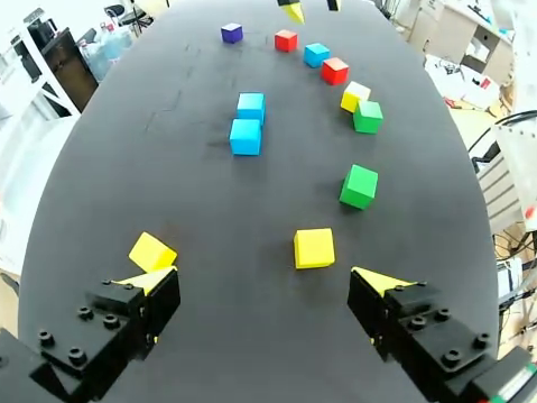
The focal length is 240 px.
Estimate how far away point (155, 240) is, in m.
0.20
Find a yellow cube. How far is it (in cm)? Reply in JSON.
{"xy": [313, 244], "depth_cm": 19.3}
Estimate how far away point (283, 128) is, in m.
0.29
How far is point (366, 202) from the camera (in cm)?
22.2
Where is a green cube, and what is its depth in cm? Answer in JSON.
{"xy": [360, 182], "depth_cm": 21.9}
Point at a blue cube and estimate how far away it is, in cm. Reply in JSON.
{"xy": [246, 134], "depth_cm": 25.1}
